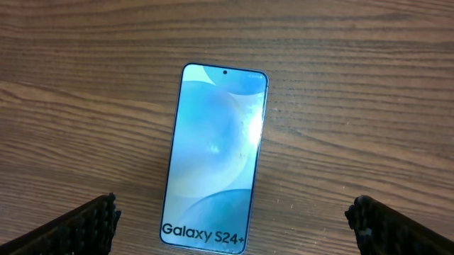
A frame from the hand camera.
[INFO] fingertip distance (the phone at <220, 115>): 11.0 centimeters
